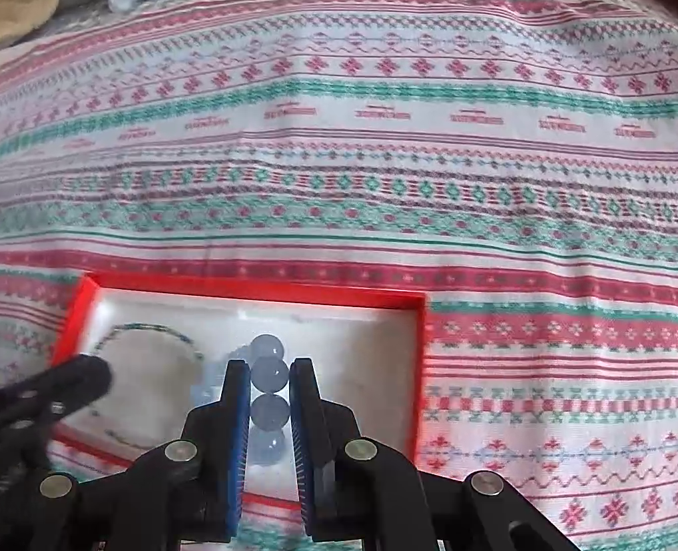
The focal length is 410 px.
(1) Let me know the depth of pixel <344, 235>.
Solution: Approximately 231mm.
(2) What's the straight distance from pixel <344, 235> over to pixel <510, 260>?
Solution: Roughly 97mm.
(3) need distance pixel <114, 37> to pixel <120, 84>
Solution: About 77mm, straight-line.
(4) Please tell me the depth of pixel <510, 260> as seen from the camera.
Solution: Maybe 221mm.
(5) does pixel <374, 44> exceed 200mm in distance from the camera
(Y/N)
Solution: Y
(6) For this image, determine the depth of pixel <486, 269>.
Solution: I'd estimate 219mm.
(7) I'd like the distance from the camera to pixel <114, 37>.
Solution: Somewhere near 338mm.
